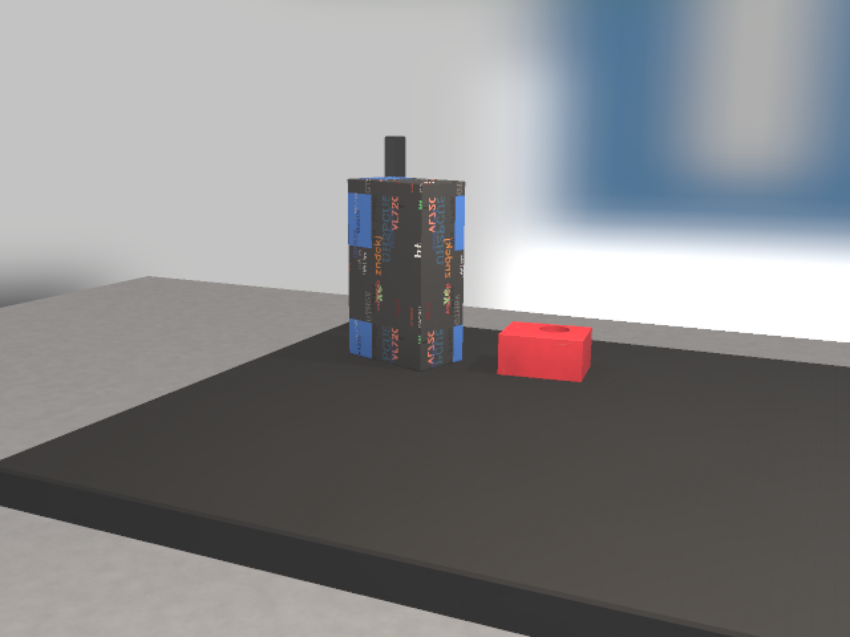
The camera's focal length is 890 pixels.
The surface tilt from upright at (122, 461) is 90°.
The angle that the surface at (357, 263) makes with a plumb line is 0°.
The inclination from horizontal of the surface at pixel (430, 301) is 90°.
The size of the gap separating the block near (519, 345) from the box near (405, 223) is 4.7 centimeters.
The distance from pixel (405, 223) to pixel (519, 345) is 16.2 centimeters.
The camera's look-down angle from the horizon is 12°.
